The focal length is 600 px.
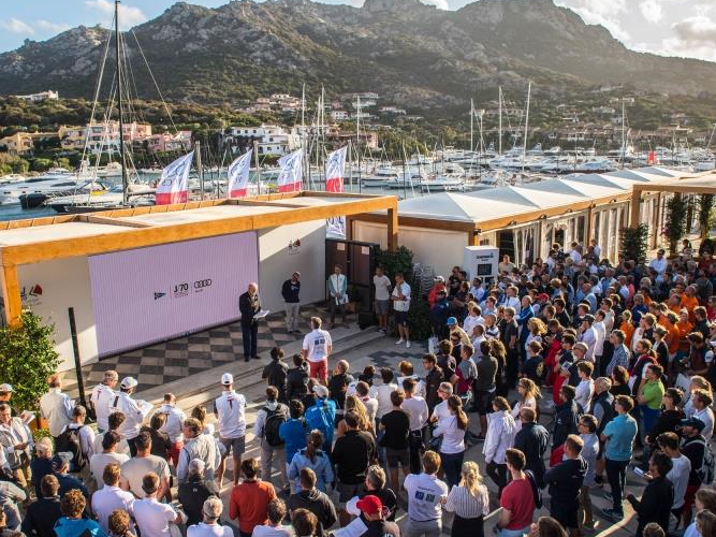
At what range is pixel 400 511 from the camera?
675cm

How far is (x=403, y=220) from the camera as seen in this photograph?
49.6 feet

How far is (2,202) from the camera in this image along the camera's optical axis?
73614 mm

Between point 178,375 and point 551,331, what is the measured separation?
6448 mm

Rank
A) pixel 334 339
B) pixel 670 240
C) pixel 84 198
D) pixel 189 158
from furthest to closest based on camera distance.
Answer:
1. pixel 84 198
2. pixel 670 240
3. pixel 189 158
4. pixel 334 339

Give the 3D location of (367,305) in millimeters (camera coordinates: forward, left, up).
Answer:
(13670, -223, -852)

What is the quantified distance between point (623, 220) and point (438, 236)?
10.1m

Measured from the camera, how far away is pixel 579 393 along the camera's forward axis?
6.96 m

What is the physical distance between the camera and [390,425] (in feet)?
21.1

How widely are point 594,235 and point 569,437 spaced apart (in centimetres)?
1606

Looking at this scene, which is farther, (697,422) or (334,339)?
(334,339)

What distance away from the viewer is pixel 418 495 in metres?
5.04

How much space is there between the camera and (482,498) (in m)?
4.90

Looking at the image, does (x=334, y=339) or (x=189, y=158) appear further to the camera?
(x=189, y=158)

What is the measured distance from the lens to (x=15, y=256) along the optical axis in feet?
25.5

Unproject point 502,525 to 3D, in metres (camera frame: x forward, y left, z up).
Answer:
(4.90, -1.20, -2.13)

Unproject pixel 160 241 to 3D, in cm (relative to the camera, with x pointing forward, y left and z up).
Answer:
(981, 325, 45)

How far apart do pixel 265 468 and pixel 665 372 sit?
606 cm

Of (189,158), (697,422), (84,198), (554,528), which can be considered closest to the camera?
(554,528)

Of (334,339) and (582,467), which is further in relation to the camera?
(334,339)

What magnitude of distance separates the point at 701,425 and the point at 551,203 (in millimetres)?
12075

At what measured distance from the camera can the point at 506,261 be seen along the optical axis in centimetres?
1389

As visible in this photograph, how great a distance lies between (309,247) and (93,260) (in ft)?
17.8
